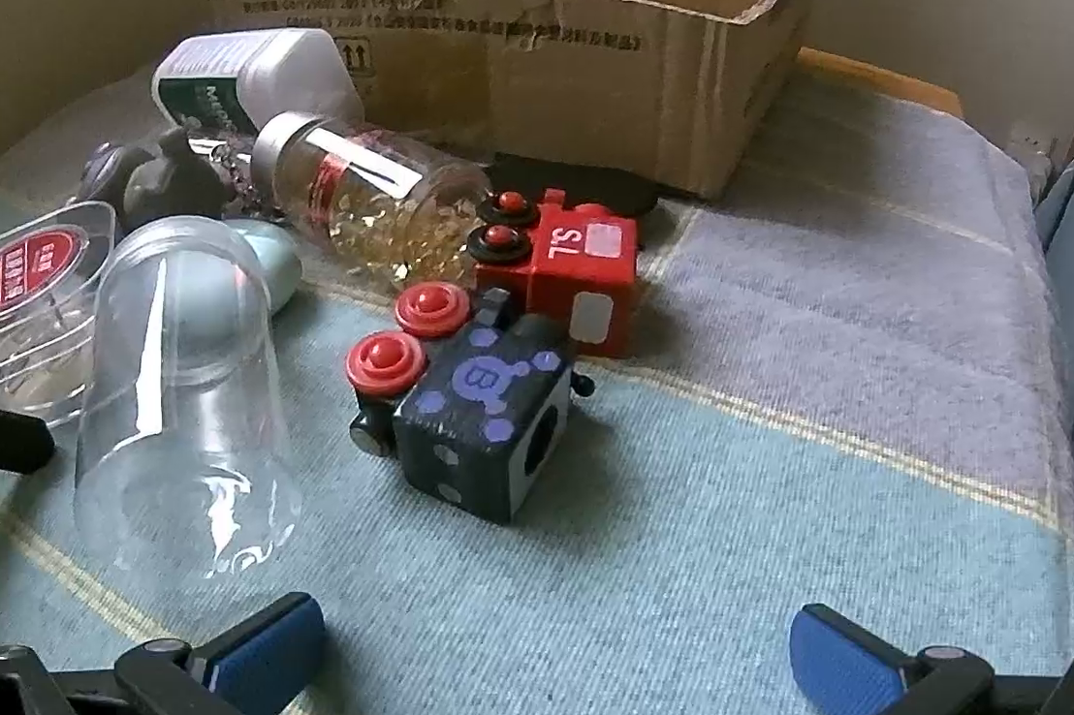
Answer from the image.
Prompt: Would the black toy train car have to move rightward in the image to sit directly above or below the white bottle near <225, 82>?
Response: No

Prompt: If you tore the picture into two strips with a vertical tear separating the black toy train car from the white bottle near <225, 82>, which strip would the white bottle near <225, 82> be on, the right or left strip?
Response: Left

